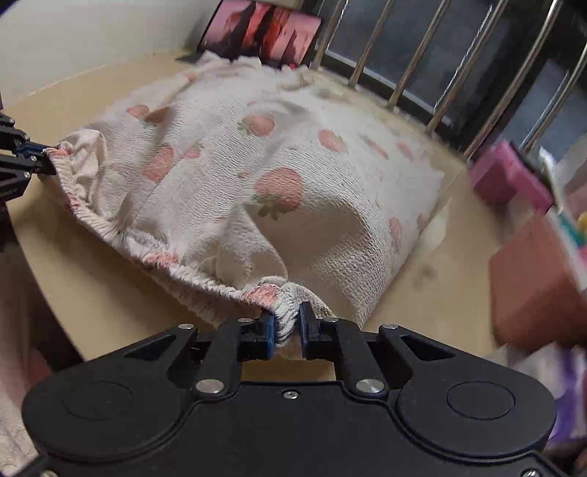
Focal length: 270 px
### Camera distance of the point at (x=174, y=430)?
roughly 0.041 metres

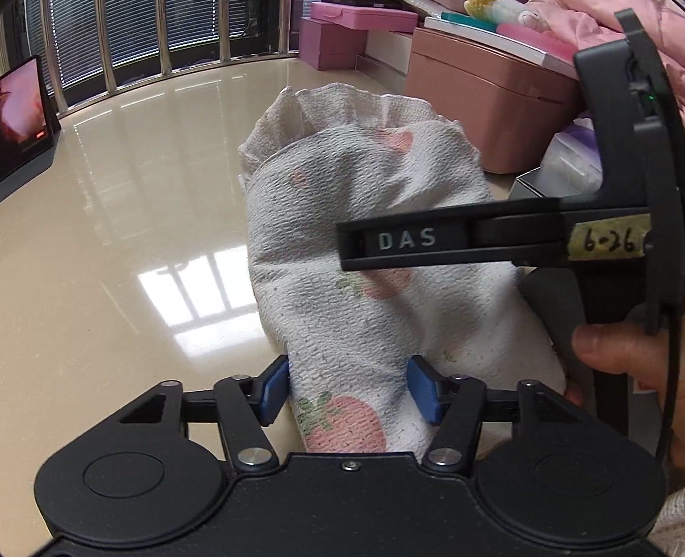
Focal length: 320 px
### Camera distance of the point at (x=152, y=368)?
roughly 0.156 metres

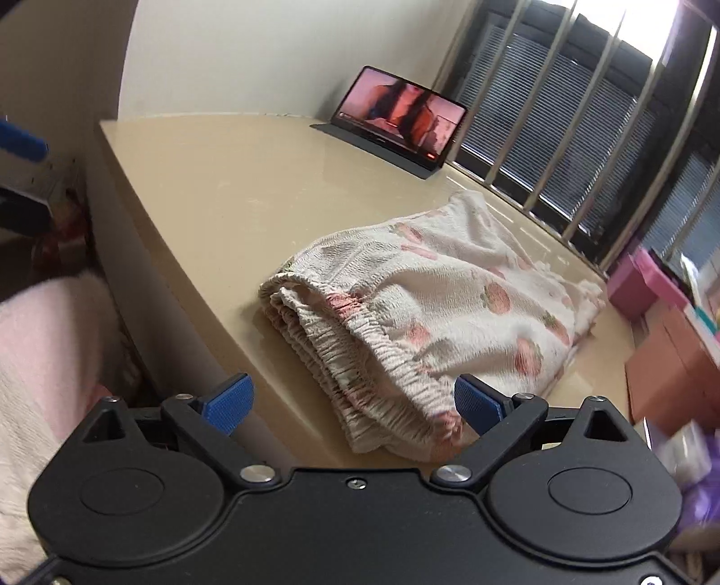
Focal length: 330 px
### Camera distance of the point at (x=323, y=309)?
roughly 0.208 metres

